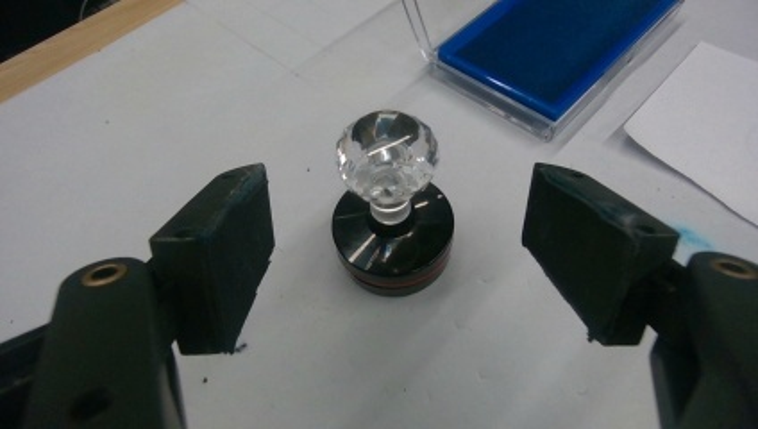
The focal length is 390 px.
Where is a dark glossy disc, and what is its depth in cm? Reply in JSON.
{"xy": [394, 256], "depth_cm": 15.6}
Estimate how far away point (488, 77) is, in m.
0.21
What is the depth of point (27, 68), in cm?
31.9
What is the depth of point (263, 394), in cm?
15.7
